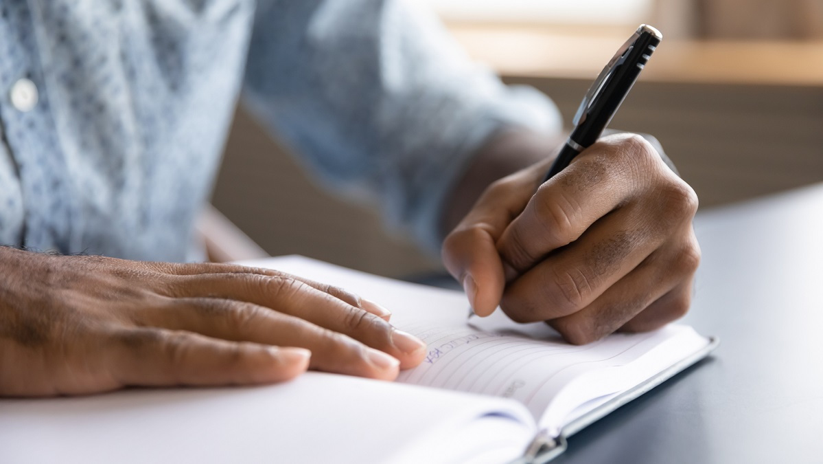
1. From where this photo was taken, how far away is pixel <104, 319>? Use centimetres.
About 41.6 centimetres.
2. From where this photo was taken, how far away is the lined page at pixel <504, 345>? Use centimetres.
About 44.5 centimetres.
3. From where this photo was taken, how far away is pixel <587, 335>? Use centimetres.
About 46.0 centimetres.
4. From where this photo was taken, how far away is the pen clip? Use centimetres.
About 47.7 centimetres.
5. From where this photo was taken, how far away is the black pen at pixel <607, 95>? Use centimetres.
About 47.5 centimetres.
